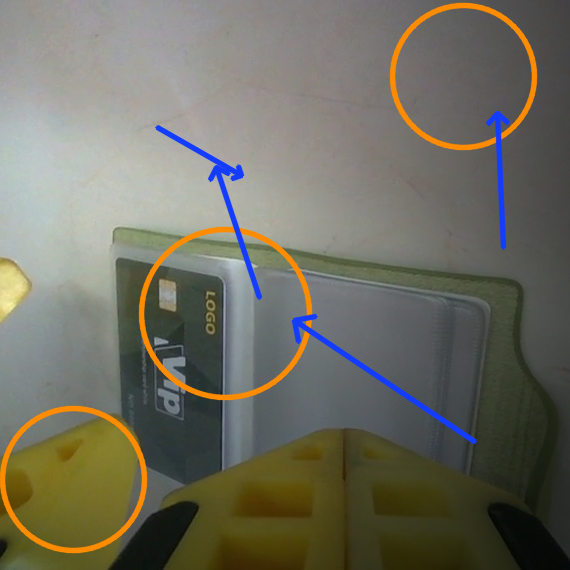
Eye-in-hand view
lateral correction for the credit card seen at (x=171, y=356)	left
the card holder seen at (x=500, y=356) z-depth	12cm
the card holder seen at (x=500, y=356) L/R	right
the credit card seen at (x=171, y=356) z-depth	17cm
